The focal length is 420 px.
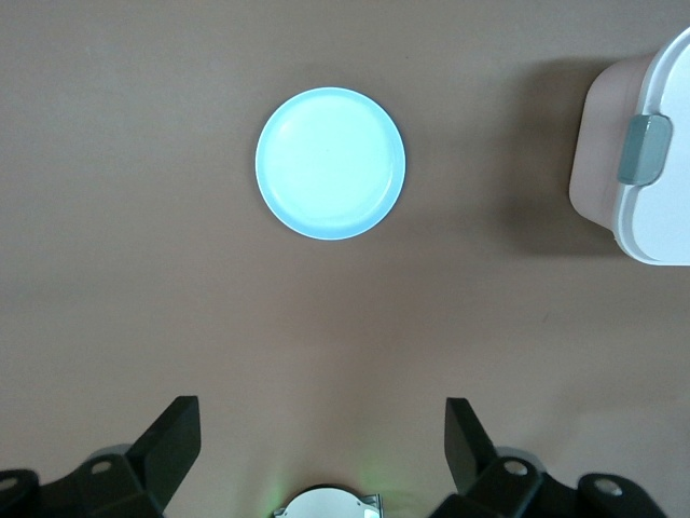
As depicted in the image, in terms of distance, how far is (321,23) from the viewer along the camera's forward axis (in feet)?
1.579

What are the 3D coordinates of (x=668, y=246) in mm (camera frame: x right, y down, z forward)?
(335, -18, 432)

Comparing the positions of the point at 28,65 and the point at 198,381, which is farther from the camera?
the point at 198,381

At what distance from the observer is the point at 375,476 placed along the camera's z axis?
0.709 m

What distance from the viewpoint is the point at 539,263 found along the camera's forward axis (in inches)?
23.61

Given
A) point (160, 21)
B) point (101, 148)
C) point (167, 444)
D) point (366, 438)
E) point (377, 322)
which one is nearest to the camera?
point (167, 444)

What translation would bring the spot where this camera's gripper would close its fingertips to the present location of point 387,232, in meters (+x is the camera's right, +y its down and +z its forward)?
(0.064, -0.104, 0.405)

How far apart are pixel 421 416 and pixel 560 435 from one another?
0.826ft

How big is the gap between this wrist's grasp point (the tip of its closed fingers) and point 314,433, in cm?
55.0

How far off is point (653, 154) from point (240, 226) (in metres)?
0.465

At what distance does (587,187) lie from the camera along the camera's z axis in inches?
20.01

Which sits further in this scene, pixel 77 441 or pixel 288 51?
pixel 77 441

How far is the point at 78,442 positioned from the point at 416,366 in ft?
1.777

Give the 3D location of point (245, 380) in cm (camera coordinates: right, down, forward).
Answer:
(-15.6, 17.6, 63.0)

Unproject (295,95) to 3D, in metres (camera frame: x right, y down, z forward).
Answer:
(-0.063, -0.203, 0.504)

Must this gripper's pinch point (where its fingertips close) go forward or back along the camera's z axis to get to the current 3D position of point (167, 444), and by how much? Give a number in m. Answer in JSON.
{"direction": "back", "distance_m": 0.040}

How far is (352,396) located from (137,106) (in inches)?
19.60

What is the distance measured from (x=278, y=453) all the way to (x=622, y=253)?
0.612 m

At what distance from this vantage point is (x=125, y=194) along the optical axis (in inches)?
20.85

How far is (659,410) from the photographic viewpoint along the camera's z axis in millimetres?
705

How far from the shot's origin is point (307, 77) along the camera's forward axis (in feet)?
1.638

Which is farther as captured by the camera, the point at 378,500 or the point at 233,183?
the point at 378,500

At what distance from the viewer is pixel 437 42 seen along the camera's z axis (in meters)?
0.496

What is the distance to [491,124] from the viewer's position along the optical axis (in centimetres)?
53.1

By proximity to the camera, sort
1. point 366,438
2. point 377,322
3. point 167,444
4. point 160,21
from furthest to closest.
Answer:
point 366,438 > point 377,322 > point 160,21 > point 167,444

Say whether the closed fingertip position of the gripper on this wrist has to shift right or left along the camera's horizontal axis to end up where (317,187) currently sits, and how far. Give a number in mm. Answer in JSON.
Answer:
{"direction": "left", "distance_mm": 29}

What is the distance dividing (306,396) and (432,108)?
452mm
